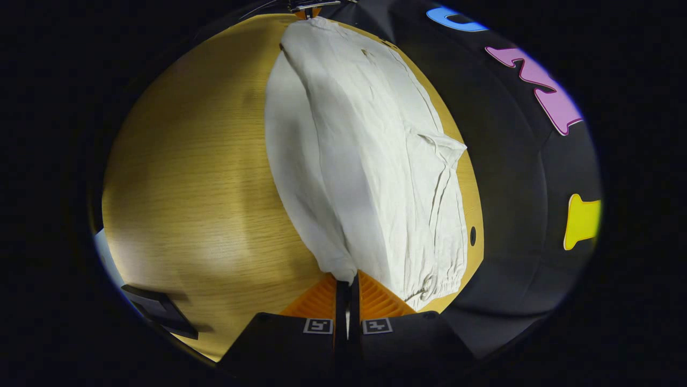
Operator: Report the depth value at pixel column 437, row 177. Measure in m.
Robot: 0.244 m.
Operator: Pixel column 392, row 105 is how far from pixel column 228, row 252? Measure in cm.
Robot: 28.5 cm.
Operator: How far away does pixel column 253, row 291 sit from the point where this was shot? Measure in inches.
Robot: 4.0 in.
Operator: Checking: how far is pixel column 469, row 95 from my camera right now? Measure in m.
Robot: 0.345 m.
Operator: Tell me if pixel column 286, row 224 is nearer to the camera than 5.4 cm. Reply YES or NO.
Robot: NO.
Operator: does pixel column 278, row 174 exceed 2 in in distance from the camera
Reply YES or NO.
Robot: YES.
